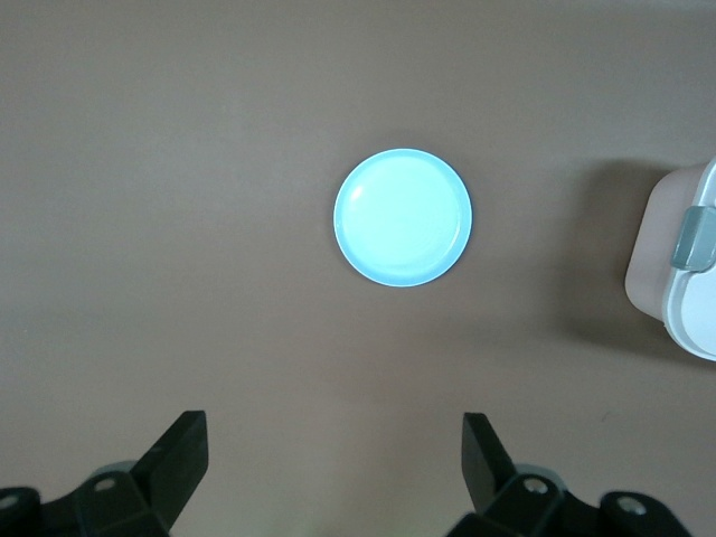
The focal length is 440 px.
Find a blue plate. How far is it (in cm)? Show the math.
Position in the image: (404, 212)
Opposite edges: (333, 217), (471, 217)
Size in the image = 471 − 333 = 138 px
True size ≈ 18.6 cm
Depth = focal length × true size ÷ size in the image = 440 × 18.6 ÷ 138 = 59.3 cm
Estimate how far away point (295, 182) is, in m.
0.608
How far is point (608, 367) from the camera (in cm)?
61.3
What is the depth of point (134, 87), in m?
0.604
